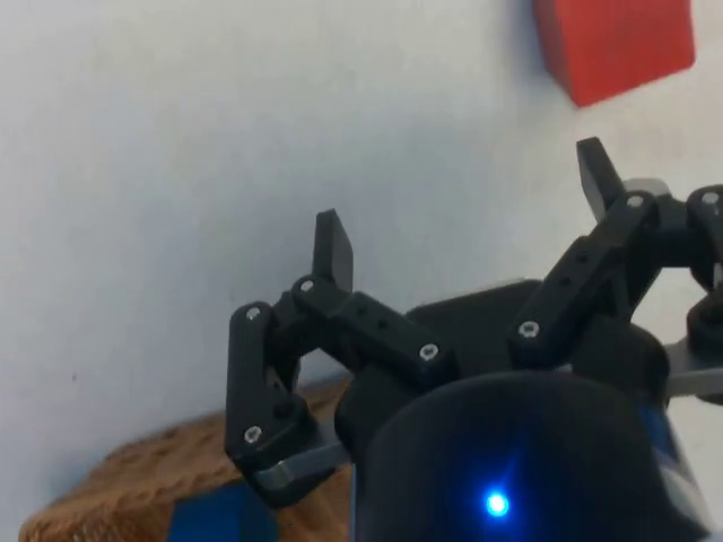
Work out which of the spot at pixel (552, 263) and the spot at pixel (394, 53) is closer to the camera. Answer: spot at pixel (394, 53)
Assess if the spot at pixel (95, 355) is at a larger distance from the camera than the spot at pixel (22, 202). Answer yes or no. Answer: Yes.
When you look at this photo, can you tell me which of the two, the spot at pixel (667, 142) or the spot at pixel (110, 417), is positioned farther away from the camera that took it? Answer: spot at pixel (110, 417)
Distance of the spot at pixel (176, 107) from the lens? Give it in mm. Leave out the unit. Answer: 318
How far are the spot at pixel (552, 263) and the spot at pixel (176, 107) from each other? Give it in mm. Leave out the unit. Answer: 209
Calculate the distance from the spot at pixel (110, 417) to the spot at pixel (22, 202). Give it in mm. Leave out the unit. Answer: 148
